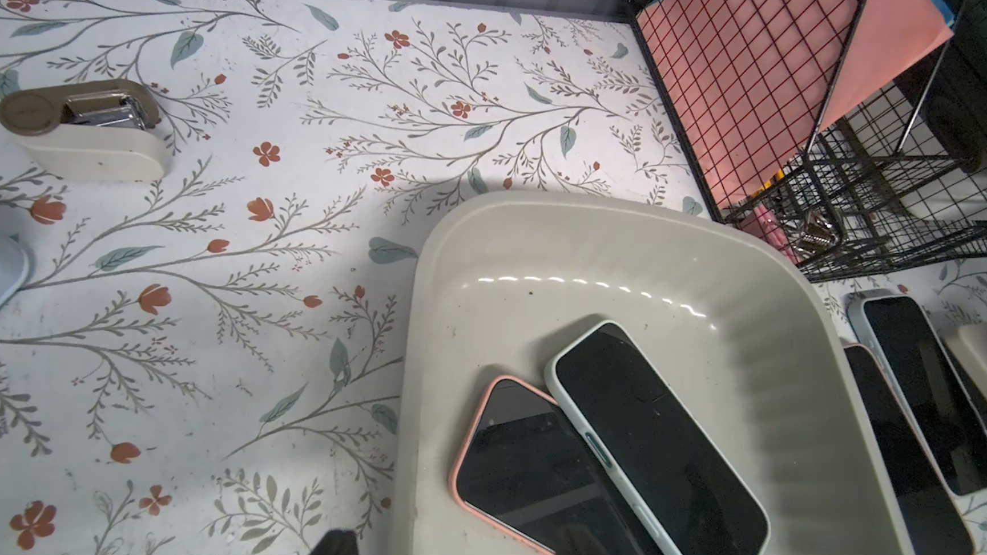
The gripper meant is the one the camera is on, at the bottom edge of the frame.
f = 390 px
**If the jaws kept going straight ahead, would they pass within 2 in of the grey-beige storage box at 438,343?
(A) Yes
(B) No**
A

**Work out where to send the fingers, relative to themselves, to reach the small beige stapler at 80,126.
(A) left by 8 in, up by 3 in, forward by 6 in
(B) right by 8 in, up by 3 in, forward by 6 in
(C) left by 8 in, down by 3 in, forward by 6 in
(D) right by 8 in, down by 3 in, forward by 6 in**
A

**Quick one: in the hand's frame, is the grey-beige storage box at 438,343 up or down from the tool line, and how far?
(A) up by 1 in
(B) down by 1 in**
B

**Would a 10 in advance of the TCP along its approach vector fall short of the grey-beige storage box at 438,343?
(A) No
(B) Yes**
A

